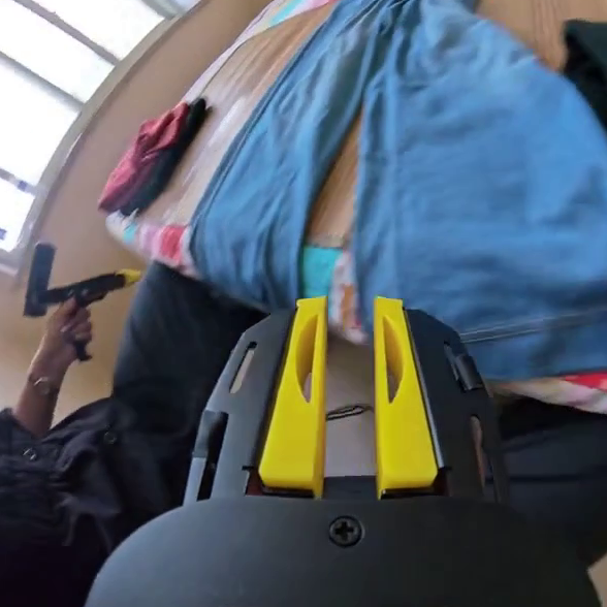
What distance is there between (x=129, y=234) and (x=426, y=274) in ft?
3.031

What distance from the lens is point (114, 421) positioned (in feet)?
1.230

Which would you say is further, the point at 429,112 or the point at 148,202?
the point at 148,202

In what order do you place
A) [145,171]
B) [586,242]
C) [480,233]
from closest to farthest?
[586,242] → [480,233] → [145,171]

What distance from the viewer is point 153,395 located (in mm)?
445

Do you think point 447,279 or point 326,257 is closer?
point 447,279

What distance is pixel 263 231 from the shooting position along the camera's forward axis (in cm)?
35.6

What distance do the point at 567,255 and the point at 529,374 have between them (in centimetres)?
9.8

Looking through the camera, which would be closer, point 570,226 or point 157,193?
point 570,226

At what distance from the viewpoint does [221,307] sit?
0.535m

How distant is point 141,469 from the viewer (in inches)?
12.87

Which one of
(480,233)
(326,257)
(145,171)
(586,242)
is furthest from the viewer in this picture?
(145,171)

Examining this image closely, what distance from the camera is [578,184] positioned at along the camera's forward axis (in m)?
0.148

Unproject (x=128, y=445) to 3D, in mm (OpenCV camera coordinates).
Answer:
(-257, 197, 349)

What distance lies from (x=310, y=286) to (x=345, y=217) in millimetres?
84

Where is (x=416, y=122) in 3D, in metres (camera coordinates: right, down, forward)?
(0.122, -0.208, 0.275)

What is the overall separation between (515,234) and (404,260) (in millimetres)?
99

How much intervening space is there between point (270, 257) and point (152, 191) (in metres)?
0.625

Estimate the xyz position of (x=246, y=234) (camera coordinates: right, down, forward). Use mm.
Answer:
(-78, -91, 381)

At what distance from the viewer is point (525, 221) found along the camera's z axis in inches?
7.01

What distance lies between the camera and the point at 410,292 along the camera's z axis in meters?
0.237

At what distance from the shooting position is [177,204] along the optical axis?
65.3cm

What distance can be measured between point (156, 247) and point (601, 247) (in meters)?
0.775
